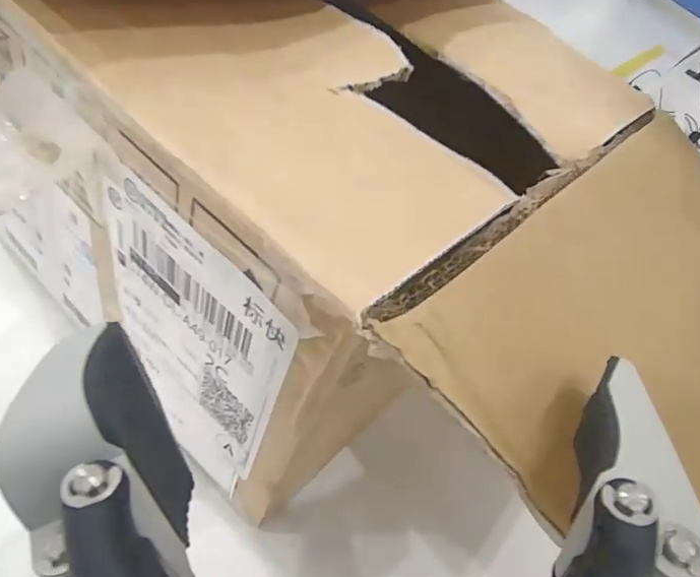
Is the box near x=415, y=227 out past 7.9 cm from the camera? (Y/N)
Y
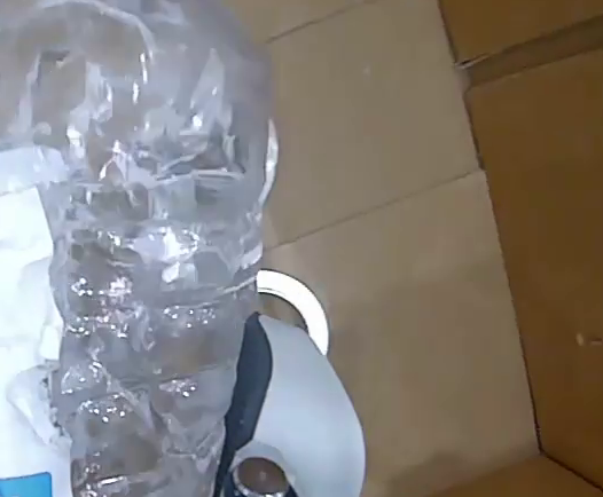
Is the surface at x=323, y=276 out past 9 cm from the camera? (Y/N)
Y
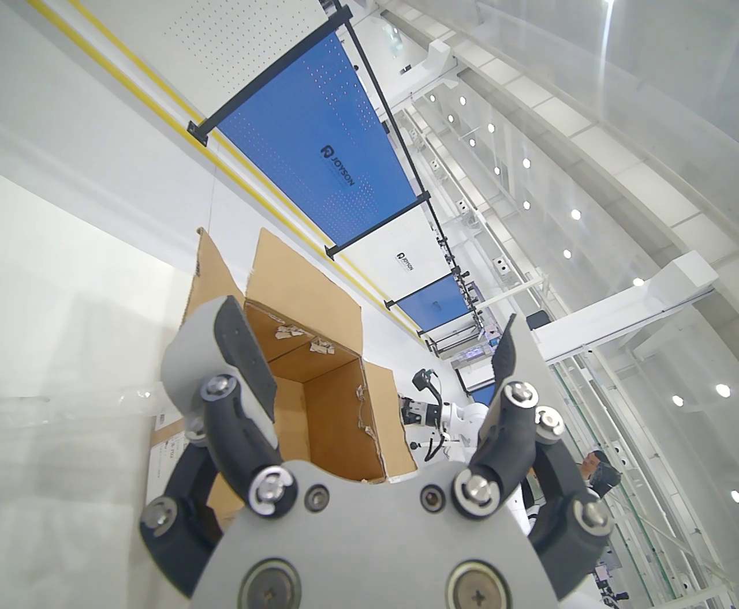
Is the surface at x=167, y=444 out past 10 cm from the camera? (Y/N)
Y
